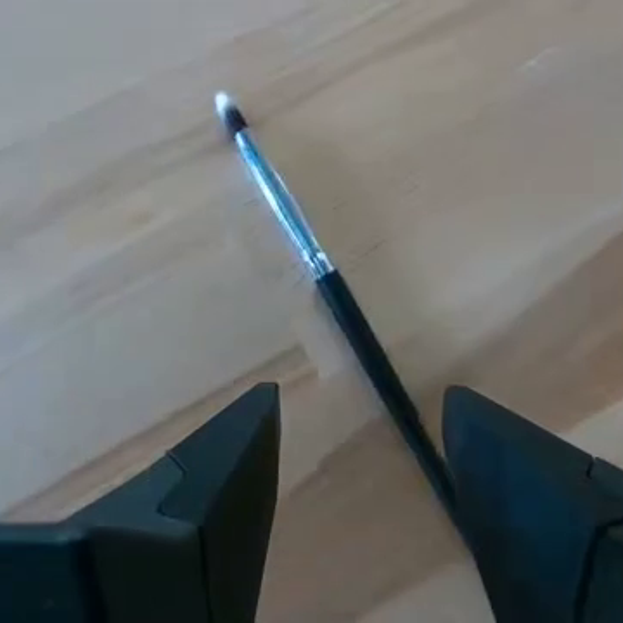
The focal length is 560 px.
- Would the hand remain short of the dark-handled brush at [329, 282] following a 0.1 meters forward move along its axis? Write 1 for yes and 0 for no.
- 0
